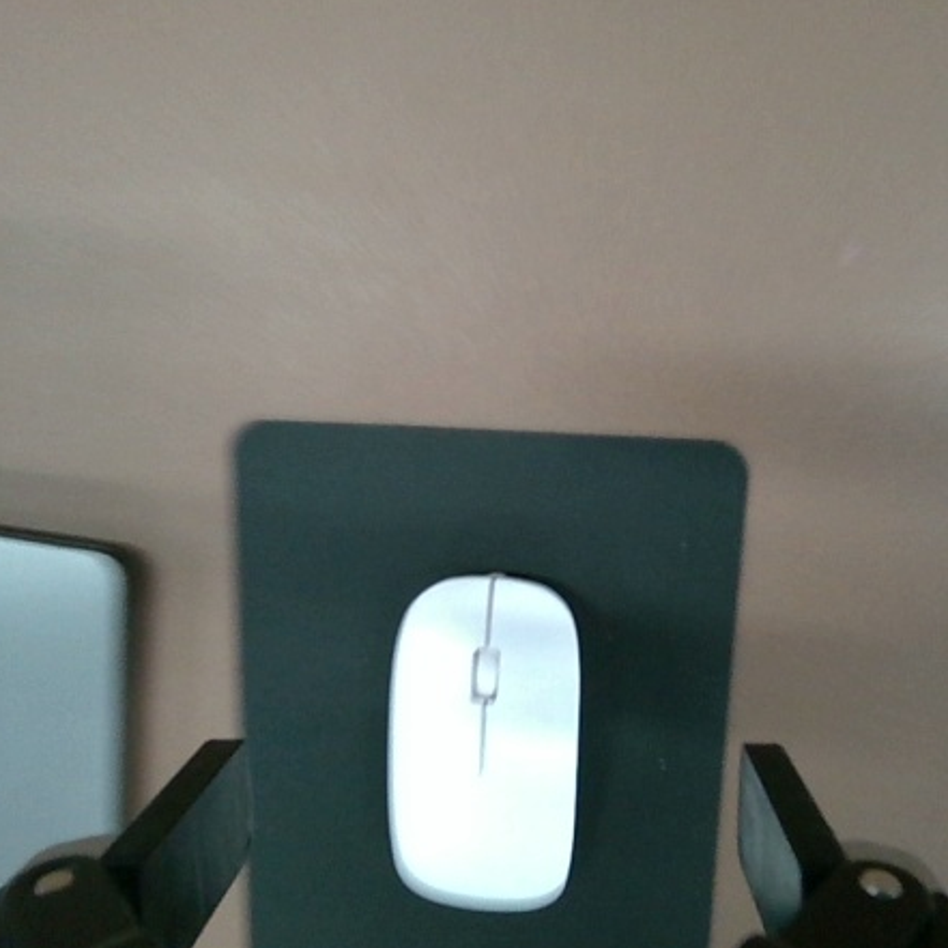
the white mouse width (real) (metres): 0.06
the white mouse range from camera (metres): 0.25
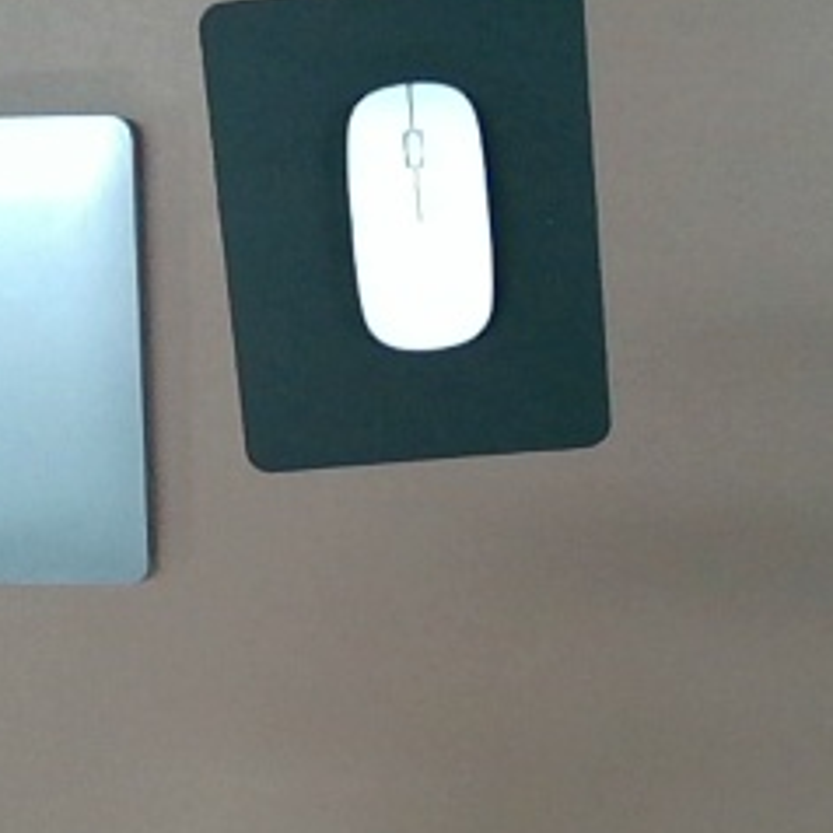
the white mouse range from camera (metres): 0.57
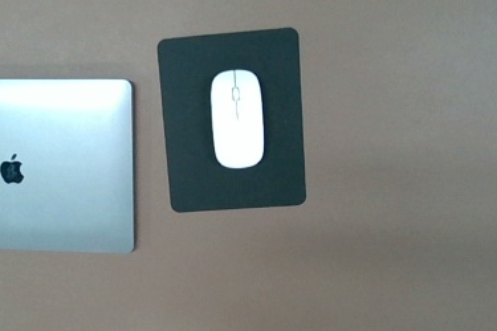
the silver laptop range from camera (metres): 0.63
